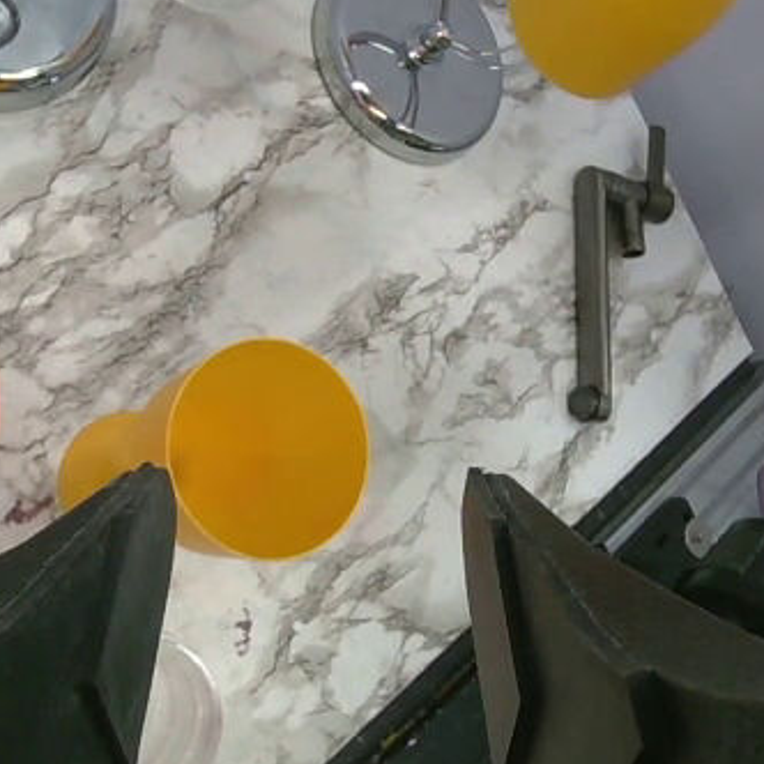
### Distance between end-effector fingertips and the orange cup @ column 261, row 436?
Measured at the fingertips, my distance to the orange cup @ column 261, row 436 is 24.7 cm.

